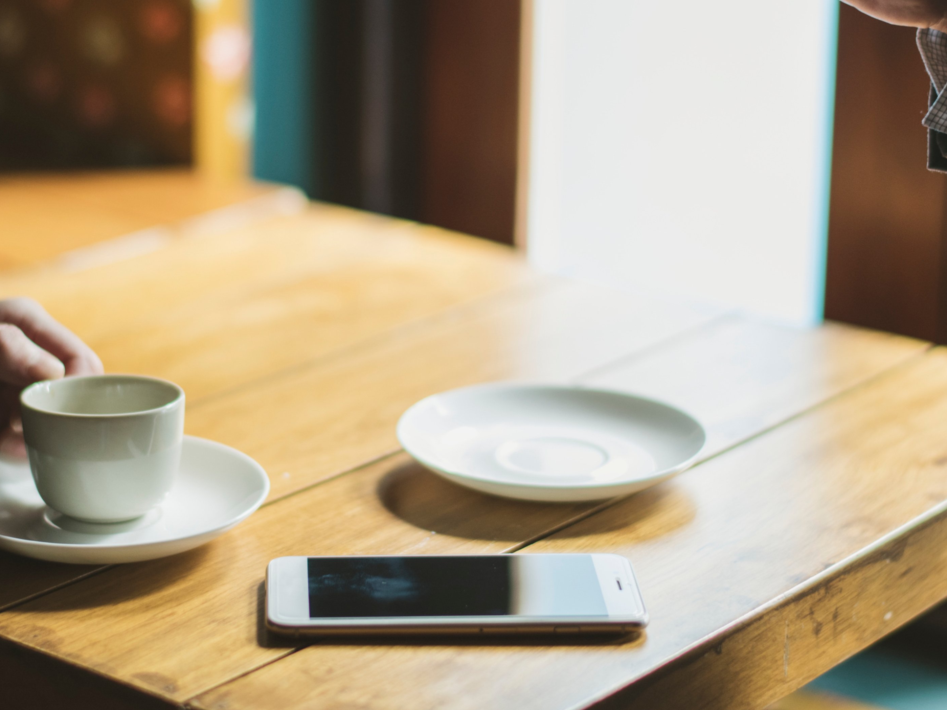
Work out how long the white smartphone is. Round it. about 14 cm
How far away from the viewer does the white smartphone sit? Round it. about 83 cm
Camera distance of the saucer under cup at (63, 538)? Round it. about 87 cm
